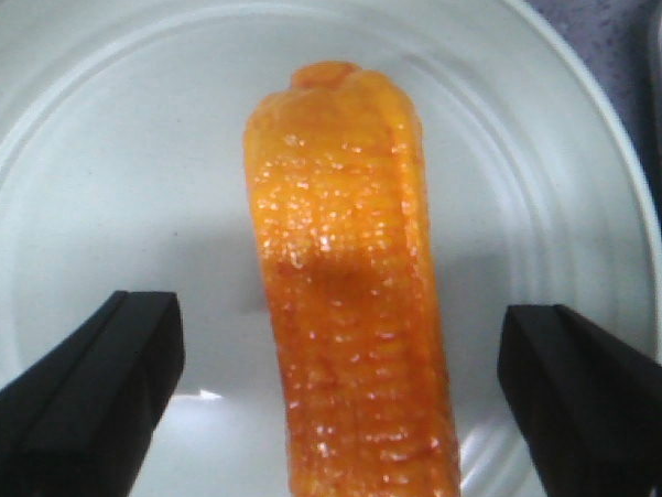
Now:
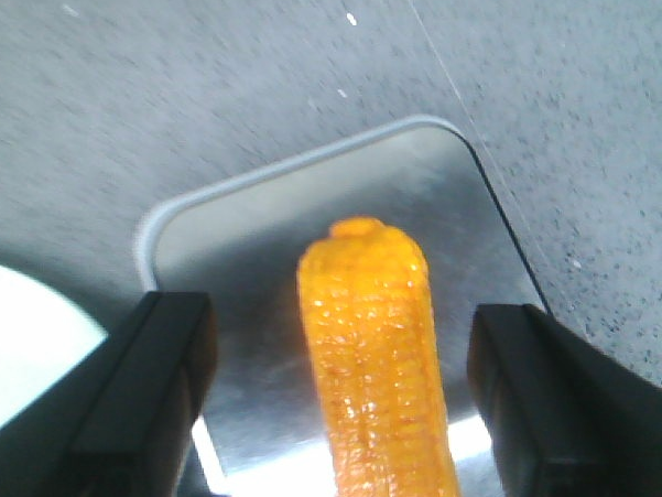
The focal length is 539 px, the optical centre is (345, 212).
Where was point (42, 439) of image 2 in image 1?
on the gripper
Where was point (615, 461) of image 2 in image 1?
on the gripper
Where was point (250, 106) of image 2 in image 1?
out of view
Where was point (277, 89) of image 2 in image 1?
out of view
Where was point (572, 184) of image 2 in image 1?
out of view
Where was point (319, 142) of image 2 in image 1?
out of view
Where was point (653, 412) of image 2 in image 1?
on the gripper
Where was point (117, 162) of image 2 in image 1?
out of view
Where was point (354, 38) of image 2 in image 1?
out of view
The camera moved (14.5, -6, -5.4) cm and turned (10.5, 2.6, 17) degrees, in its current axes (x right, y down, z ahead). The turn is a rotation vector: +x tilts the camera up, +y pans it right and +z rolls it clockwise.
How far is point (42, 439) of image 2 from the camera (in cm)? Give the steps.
In image 1: it moves with the camera, so can't triangulate
Depth by eye ≈ 7.1 cm
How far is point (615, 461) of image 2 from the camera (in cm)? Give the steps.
In image 1: it moves with the camera, so can't triangulate
Depth by eye ≈ 7.2 cm
